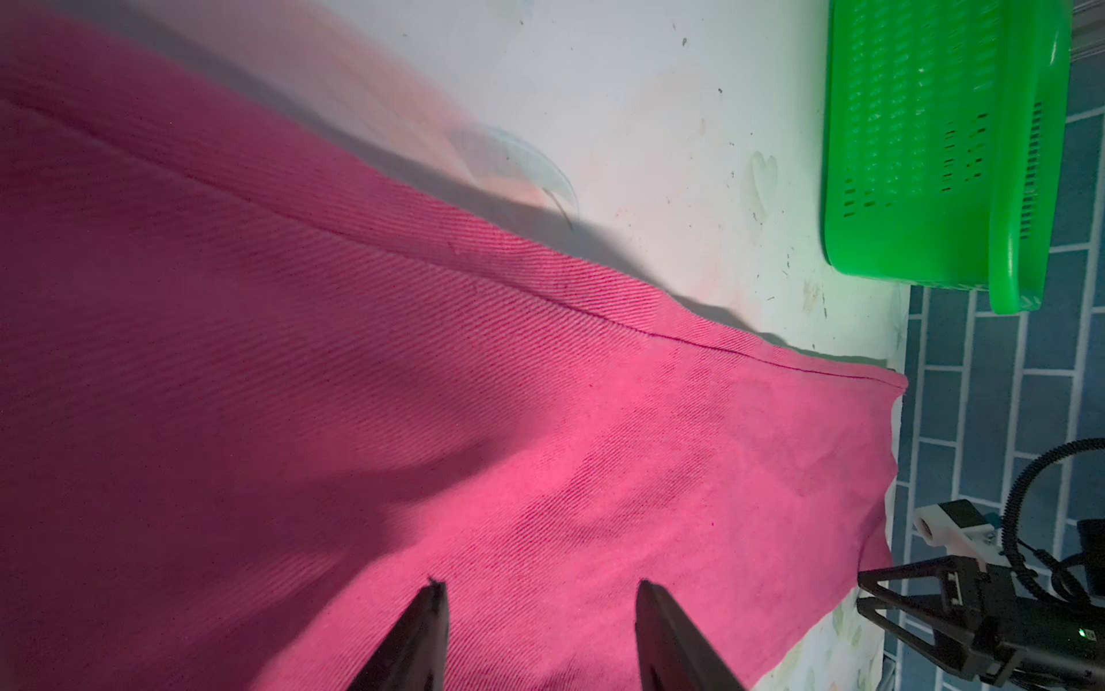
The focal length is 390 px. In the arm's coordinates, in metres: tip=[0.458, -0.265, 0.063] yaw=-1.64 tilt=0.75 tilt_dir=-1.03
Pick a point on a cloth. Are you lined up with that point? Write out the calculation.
Cloth: pixel (328, 397)
Going straight down, the gripper lands at: (472, 531)
Offset right in the image ≈ -0.040 m
Offset up in the image ≈ 0.044 m
Image right, in the arm's axes = (cos(yaw), sin(yaw)) = (cos(-1.64), sin(-1.64)) = (-0.069, -0.998)
Image up, in the arm's axes = (-sin(yaw), cos(yaw)) = (0.998, -0.069)
Move = offset right × image right + offset up × image up = -0.040 × (-0.069, -0.998) + 0.044 × (0.998, -0.069) = (0.047, 0.037) m
Goal = tip + move = (0.458, -0.265) + (0.047, 0.037) = (0.505, -0.228) m
Length of the move = √(0.047² + 0.037²) = 0.060 m
Lined up (within 0.02 m)? 0.060 ≥ 0.02, so no
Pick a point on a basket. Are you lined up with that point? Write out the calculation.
Basket: pixel (945, 118)
Going straight down, the gripper lands at: (472, 531)
Offset right in the image ≈ 0.287 m
Offset up in the image ≈ 0.180 m
Image right, in the arm's axes = (cos(yaw), sin(yaw)) = (cos(-1.64), sin(-1.64)) = (-0.069, -0.998)
Image up, in the arm's axes = (-sin(yaw), cos(yaw)) = (0.998, -0.069)
Move = offset right × image right + offset up × image up = 0.287 × (-0.069, -0.998) + 0.180 × (0.998, -0.069) = (0.160, -0.299) m
Goal = tip + move = (0.458, -0.265) + (0.160, -0.299) = (0.618, -0.564) m
Length of the move = √(0.160² + (-0.299)²) = 0.339 m
Lined up (within 0.02 m)? 0.339 ≥ 0.02, so no
